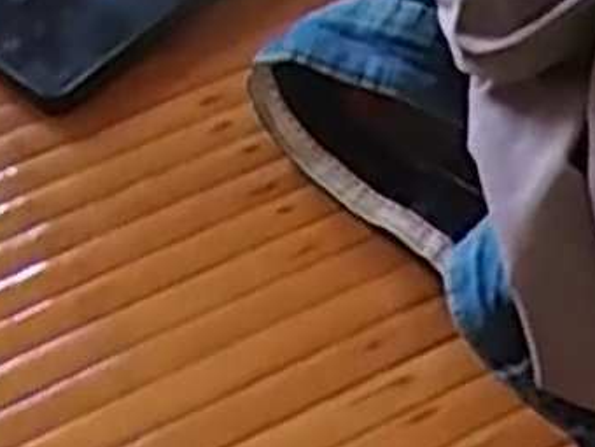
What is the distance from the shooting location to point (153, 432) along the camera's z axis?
43.6 cm

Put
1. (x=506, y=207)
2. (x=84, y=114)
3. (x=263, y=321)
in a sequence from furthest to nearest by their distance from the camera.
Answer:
(x=84, y=114) → (x=263, y=321) → (x=506, y=207)

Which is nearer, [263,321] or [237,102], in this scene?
[263,321]

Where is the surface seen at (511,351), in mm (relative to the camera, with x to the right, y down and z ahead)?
(61, 36, 395)

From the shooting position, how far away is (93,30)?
53.8cm

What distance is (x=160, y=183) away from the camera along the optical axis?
50.3 cm

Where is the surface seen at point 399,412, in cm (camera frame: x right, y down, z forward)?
(3.2, 6.0, 43.7)

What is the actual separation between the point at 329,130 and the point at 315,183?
2.1 centimetres

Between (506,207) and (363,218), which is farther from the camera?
(363,218)

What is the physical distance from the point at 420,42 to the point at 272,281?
3.79 inches

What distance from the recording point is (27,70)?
525 millimetres

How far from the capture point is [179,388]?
0.443 meters

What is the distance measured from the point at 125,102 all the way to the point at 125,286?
0.280 ft

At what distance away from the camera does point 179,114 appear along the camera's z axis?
519mm

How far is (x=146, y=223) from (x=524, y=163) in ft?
0.524

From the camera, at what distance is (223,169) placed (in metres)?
0.501

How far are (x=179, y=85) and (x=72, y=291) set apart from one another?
0.101m

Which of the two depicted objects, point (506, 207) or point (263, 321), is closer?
point (506, 207)

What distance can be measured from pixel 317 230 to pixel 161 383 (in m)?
0.080

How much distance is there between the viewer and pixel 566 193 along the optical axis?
0.372 meters

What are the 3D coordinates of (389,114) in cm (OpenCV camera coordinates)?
(3.4, -4.1, 50.5)

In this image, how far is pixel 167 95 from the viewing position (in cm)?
52.5

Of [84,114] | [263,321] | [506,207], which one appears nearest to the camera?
[506,207]
